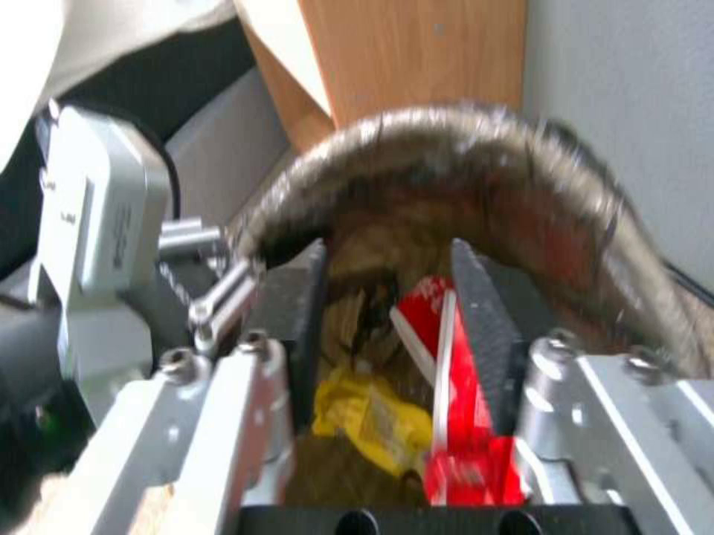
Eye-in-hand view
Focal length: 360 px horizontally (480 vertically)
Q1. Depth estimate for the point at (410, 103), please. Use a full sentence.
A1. The point at (410, 103) lies at roughly 501 millimetres from the camera.

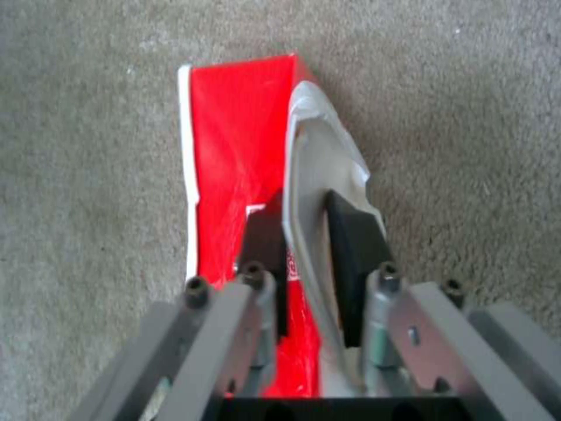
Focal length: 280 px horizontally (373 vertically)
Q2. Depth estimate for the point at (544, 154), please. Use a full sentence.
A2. The point at (544, 154) lies at roughly 177 millimetres from the camera.

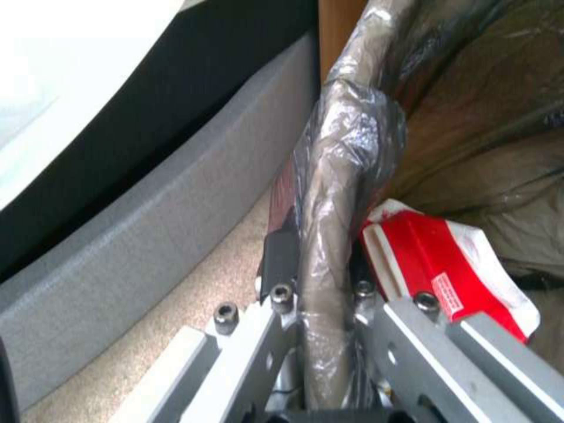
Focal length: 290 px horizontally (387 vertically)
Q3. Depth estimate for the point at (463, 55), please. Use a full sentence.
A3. The point at (463, 55) lies at roughly 162 millimetres from the camera.

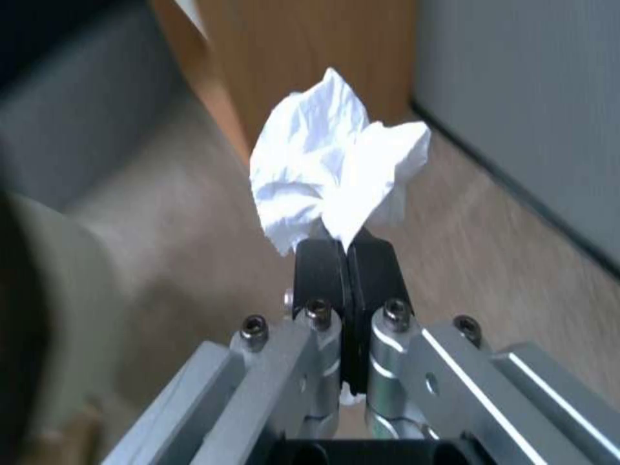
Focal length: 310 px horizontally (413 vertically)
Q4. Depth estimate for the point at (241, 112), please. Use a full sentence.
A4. The point at (241, 112) lies at roughly 499 millimetres from the camera.

